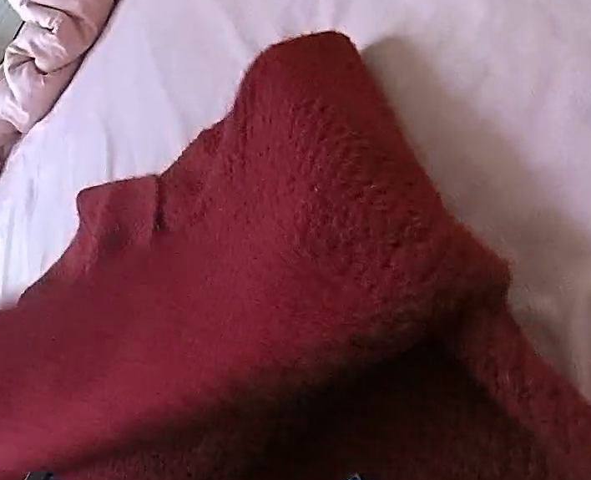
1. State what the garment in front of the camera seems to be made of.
It seems to be made of a soft, fuzzy knit such as wool or a wool-like yarn.
2. camera to the pink bed sheet @ (577, 42) distance pls
The depth is 147mm.
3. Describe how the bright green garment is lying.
The garment is dark red rather than bright green, and it is lying loosely with part of it folded over.
4. Tell me the distance between the camera and the dark red knit cardigan @ (326, 309).
It's roughly 147mm from the lens.
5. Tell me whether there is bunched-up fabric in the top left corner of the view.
Yes, there is bunched-up pale pink fabric in the top left corner.
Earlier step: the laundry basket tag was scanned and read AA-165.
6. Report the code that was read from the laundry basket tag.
The laundry basket tag read AA-165.
